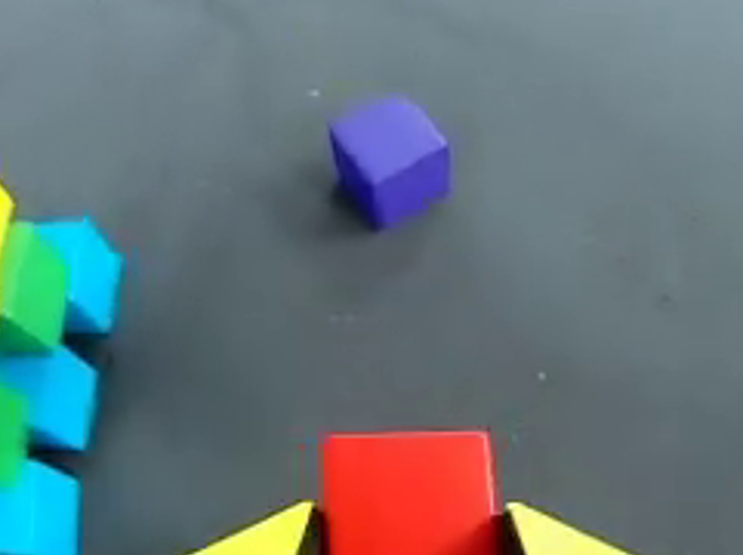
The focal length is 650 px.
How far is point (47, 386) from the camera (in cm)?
18.4
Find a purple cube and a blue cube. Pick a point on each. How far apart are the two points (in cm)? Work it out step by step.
Purple cube: pixel (389, 152), depth ≈ 21.5 cm
Blue cube: pixel (26, 516), depth ≈ 16.1 cm
Gap in the image plane ≈ 15.7 cm
Depth gap = 21.5 - 16.1 = 5.4 cm
Straight-line distance = sqrt(gap in the image plane^2 + depth gap^2) = sqrt(15.7^2 + 5.4^2) = 16.6 cm
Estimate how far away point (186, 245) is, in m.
0.238
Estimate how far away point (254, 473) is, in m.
0.197
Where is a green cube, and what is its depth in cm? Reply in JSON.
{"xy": [32, 285], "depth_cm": 17.4}
